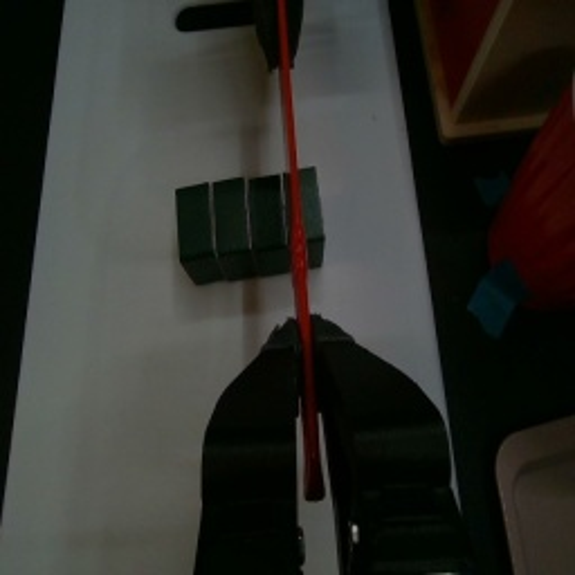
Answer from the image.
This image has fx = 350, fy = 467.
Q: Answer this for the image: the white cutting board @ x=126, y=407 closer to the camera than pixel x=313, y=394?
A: no
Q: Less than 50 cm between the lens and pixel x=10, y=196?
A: yes
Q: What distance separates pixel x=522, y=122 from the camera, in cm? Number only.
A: 25.8
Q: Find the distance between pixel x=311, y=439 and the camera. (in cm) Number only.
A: 10.9
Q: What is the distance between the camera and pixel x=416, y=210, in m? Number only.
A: 0.254
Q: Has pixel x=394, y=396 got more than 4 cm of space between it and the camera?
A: yes
